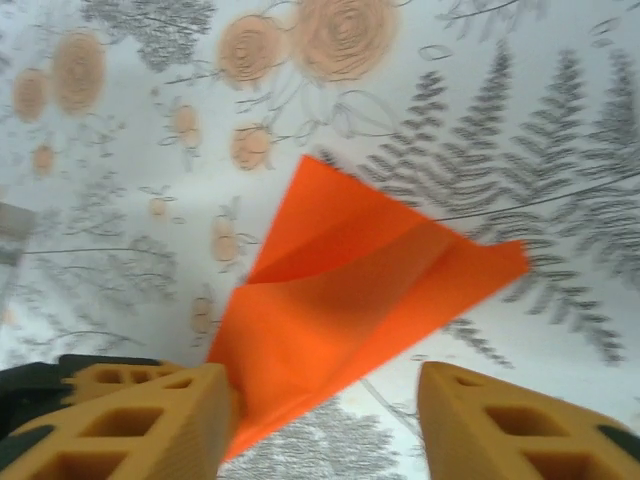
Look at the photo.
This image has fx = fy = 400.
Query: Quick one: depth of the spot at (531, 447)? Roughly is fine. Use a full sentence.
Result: The spot at (531, 447) is at a depth of 6 cm.
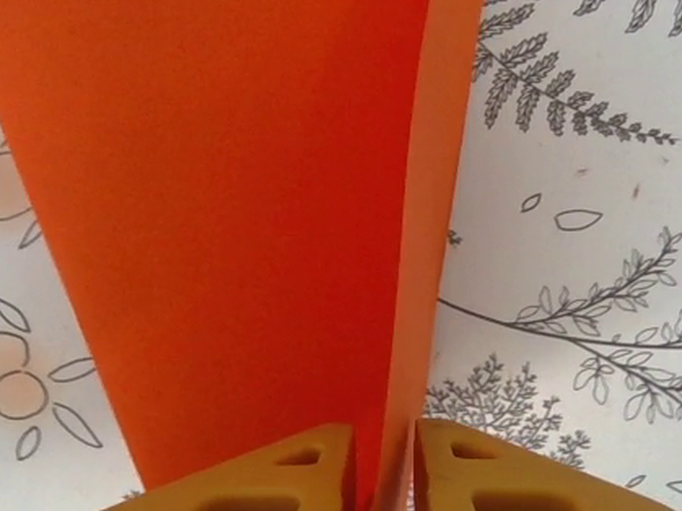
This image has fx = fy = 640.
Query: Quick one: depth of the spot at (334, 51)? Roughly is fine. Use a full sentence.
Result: The spot at (334, 51) is at a depth of 10 cm.
